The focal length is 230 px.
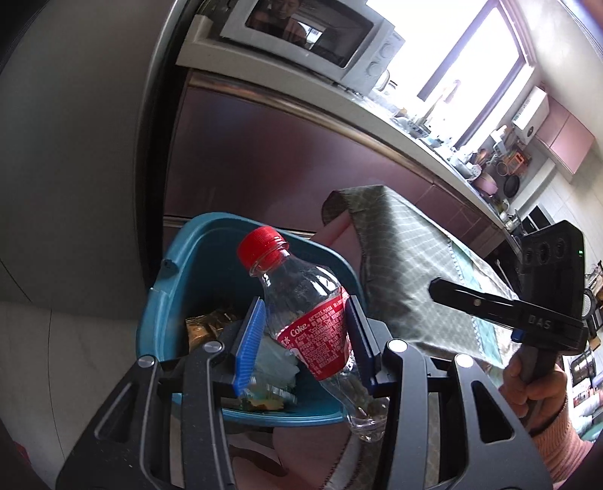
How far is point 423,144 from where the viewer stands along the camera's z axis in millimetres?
630

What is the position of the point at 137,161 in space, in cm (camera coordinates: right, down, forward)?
(-24.5, -12.1, 26.1)

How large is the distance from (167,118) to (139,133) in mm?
107

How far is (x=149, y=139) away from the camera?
0.934 ft

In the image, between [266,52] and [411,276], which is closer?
[411,276]

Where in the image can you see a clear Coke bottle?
(312, 320)

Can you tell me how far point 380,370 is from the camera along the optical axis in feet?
0.23

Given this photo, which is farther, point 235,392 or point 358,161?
point 358,161

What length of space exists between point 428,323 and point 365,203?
9.02 inches

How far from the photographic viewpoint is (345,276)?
0.27 metres

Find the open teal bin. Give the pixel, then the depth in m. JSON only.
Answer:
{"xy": [181, 271], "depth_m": 0.175}

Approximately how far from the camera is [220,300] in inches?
11.44

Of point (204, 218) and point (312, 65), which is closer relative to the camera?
point (204, 218)

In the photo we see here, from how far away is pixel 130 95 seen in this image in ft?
0.58

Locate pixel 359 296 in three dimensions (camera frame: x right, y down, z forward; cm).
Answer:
(6.1, 5.8, 24.5)

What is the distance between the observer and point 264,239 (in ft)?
0.44

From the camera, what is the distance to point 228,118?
338 millimetres

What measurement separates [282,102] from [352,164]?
22.4 centimetres

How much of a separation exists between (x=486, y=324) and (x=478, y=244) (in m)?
1.58
